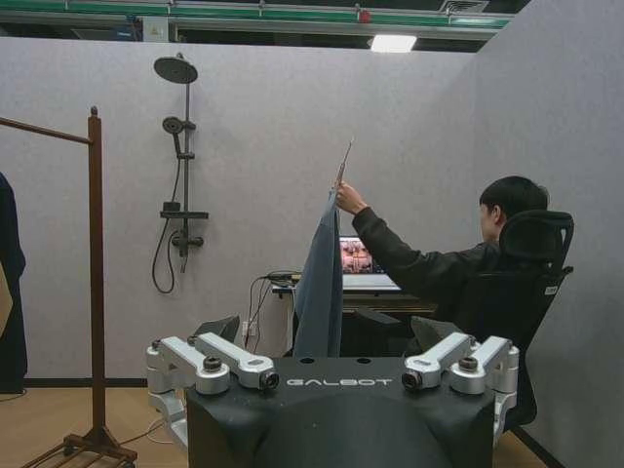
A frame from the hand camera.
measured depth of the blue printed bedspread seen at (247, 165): Blue printed bedspread not found.
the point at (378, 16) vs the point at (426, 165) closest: The point at (426, 165).
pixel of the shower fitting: (180, 156)
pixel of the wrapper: Not in the image.
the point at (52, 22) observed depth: 3.94 m.
